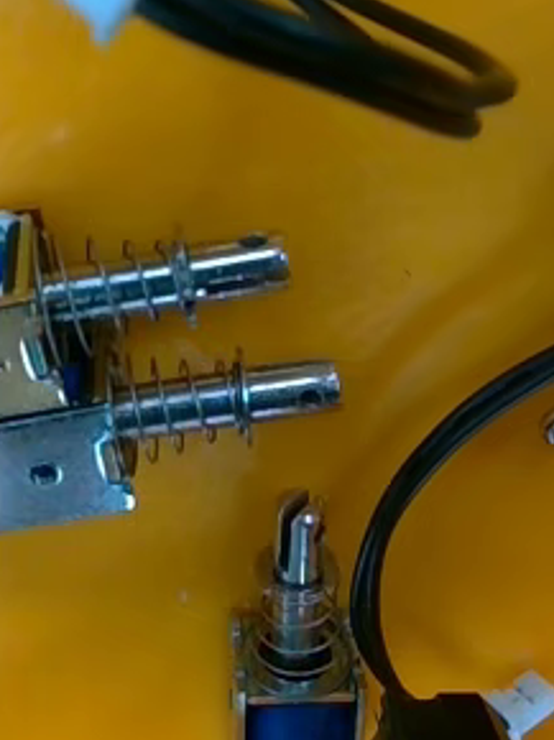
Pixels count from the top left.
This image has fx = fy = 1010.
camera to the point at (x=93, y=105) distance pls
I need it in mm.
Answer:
Approximately 90 mm
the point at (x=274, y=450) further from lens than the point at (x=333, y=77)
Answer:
Yes
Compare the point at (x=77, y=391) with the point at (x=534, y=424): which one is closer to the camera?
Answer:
The point at (x=77, y=391)
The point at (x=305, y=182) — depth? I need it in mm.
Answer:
Approximately 97 mm
